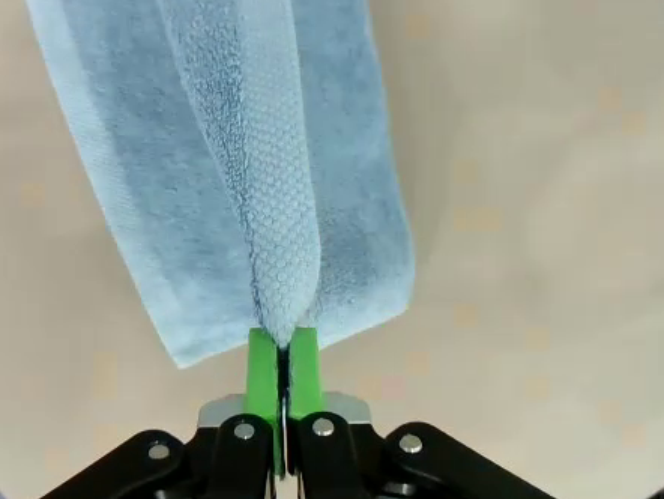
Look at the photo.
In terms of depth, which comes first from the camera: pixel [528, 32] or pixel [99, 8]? pixel [99, 8]
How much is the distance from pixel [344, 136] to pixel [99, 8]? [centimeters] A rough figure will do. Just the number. 15
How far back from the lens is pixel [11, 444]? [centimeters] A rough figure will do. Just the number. 33
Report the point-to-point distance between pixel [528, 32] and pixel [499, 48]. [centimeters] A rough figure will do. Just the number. 2
